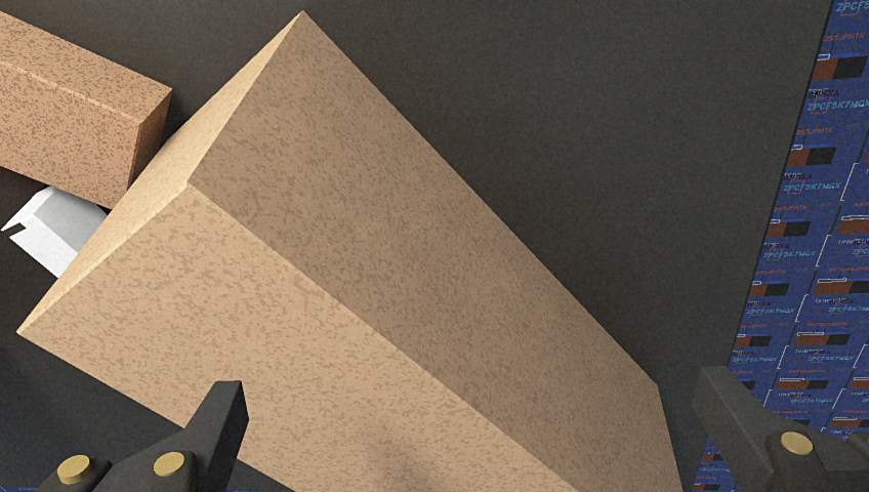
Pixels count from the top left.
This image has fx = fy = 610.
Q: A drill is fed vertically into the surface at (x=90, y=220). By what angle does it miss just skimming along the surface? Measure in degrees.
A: 0 deg.
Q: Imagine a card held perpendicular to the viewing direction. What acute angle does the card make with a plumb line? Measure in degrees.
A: 49 deg.
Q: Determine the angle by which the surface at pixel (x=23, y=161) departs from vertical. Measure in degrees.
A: 90 deg.
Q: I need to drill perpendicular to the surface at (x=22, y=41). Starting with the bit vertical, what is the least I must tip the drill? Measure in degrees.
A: 90 deg.
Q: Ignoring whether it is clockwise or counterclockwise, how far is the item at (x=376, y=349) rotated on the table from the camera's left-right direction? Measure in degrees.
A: 50 deg.
